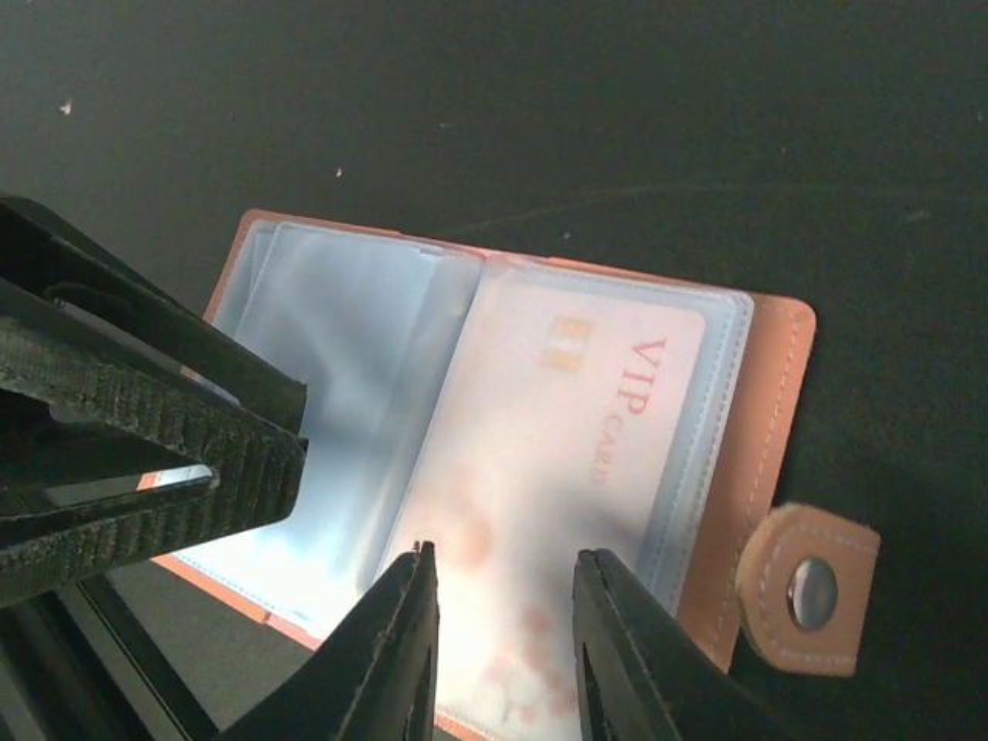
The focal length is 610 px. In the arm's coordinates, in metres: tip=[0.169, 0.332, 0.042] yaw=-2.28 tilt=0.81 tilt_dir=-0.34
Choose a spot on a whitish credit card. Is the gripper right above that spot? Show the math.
Whitish credit card: at (571, 448)
Where the gripper would land: (548, 577)
Gap right in the picture ≈ 0.005 m
Gap up in the picture ≈ 0.024 m
Picture right, in the arm's axes = (cos(yaw), sin(yaw)) = (cos(-2.28), sin(-2.28)) = (-0.651, -0.759)
Picture up, in the arm's axes = (-sin(yaw), cos(yaw)) = (0.759, -0.651)
Move = gap right × picture right + gap up × picture up = 0.005 × (-0.651, -0.759) + 0.024 × (0.759, -0.651) = (0.015, -0.019) m
Goal = tip + move = (0.169, 0.332) + (0.015, -0.019) = (0.184, 0.313) m
Length of the move = √(0.015² + (-0.019)²) = 0.024 m
Lined up (within 0.02 m)? 0.024 ≥ 0.02, so no
